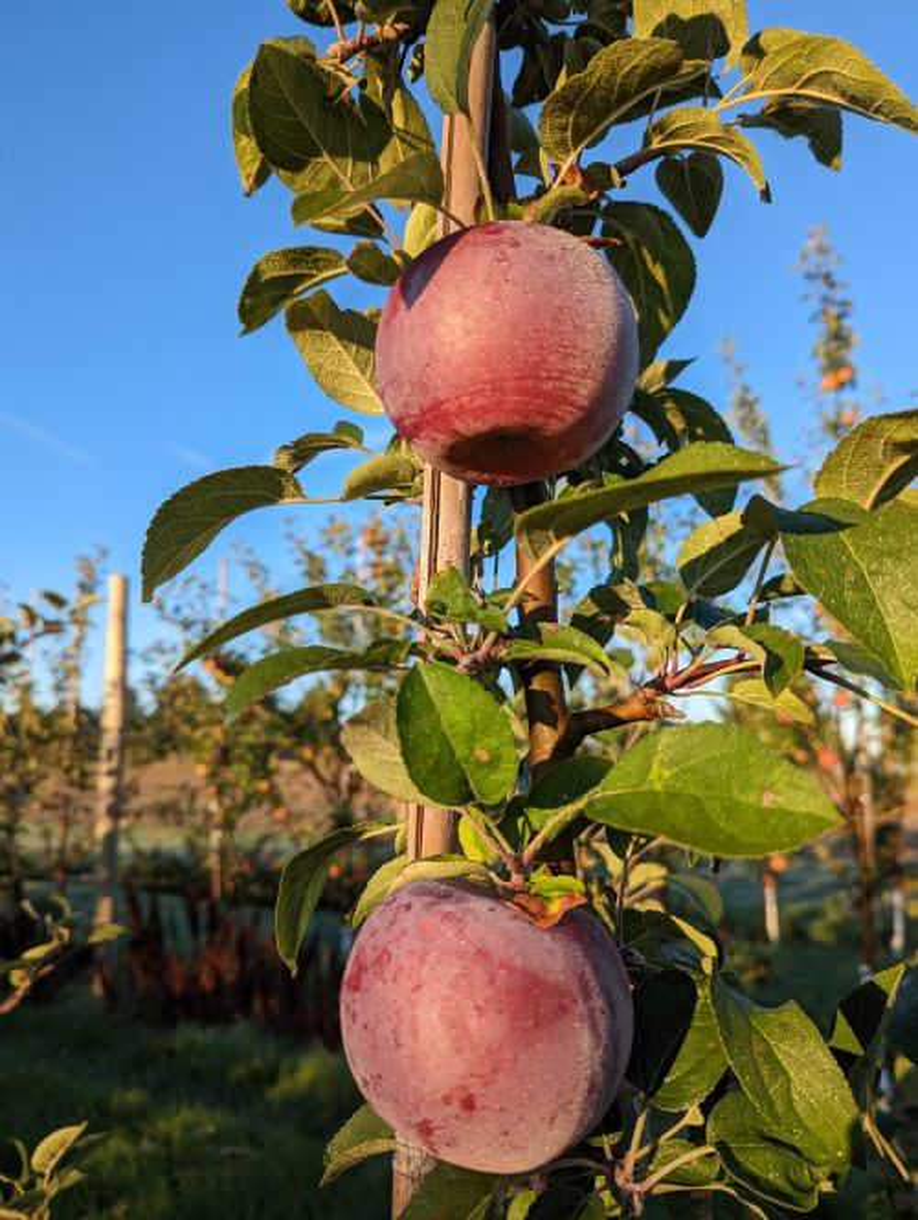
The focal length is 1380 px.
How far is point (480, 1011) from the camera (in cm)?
37.7
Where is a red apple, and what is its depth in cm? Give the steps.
Location: (485, 1024)
Edge pixels: (360, 932), (603, 1112)
Size in pixels = √((603 - 360)² + (1112 - 932)²) = 302 px
Actual size ≈ 8.4 cm
Distance from the camera = focal length × actual size / size in pixels = 1380 × 8.4 / 302 = 38.4 cm
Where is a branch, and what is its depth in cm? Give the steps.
Location: (617, 715)
Edge pixels: (560, 743), (665, 699)
Size in pixels = √((665 - 560)² + (743 - 699)²) = 114 px
Actual size ≈ 3.9 cm
Distance from the camera = focal length × actual size / size in pixels = 1380 × 3.9 / 114 = 47.2 cm
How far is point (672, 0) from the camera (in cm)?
51.3
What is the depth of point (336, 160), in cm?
49.4
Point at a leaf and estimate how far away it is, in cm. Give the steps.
Location: (639, 493)
Edge pixels: (516, 535), (770, 458)
Size in pixels = √((770 - 516)² + (535 - 458)²) = 265 px
Actual size ≈ 6.8 cm
Distance from the camera = focal length × actual size / size in pixels = 1380 × 6.8 / 265 = 35.4 cm
